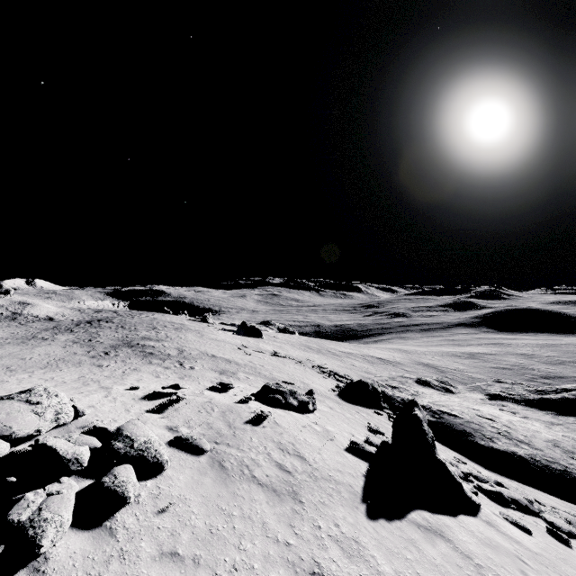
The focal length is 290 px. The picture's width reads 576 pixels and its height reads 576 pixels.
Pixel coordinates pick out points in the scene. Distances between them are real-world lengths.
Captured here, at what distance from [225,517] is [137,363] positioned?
1912 centimetres

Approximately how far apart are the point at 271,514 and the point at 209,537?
166 cm

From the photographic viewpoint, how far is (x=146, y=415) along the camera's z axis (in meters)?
10.4

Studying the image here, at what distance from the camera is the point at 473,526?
30.1 ft

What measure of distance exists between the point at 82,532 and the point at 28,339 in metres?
36.2

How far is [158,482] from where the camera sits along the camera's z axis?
22.7ft

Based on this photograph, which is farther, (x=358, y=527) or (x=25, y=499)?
(x=358, y=527)

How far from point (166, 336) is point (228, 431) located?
30.4m

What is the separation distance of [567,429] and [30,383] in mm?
38458

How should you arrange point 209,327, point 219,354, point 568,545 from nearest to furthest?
point 568,545 < point 219,354 < point 209,327

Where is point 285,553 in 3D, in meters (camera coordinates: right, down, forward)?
(-0.05, 5.54, 6.00)

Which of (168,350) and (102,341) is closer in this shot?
(168,350)

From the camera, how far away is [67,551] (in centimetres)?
485

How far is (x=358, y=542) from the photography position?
689 cm

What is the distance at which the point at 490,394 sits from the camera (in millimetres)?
33562

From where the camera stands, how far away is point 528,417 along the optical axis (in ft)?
89.9

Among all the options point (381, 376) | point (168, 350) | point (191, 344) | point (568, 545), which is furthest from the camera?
point (381, 376)

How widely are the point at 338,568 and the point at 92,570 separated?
183 inches

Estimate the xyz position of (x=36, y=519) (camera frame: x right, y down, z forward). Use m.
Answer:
(-4.18, 3.85, 4.79)

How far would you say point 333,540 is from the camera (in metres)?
6.72

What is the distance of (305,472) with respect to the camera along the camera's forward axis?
29.6 feet

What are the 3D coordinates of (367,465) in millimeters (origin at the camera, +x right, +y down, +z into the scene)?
(2982, 6654, 10781)

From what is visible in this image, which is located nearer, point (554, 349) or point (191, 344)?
point (191, 344)
